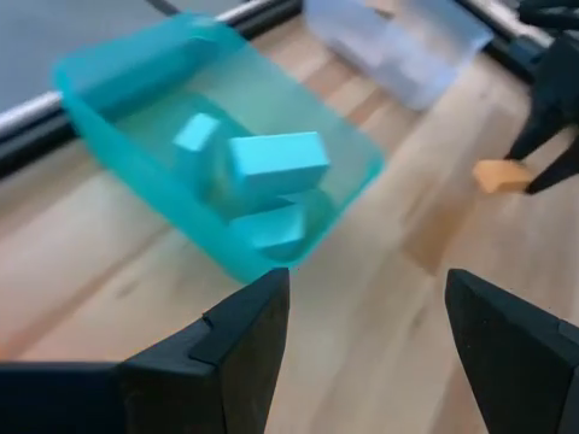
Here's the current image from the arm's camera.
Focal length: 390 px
Operator: If this photo were flipped vertically, top to bottom, would the small teal block at column 279, row 162 be on the right or left side of the orange block at column 503, row 176?
(A) right (B) left
Robot: (B)
Operator: Which way does the small teal block at column 279, row 162 slide in the picture if it's pulled toward the orange block at column 503, row 176, left or right?
(A) right (B) left
Robot: (A)
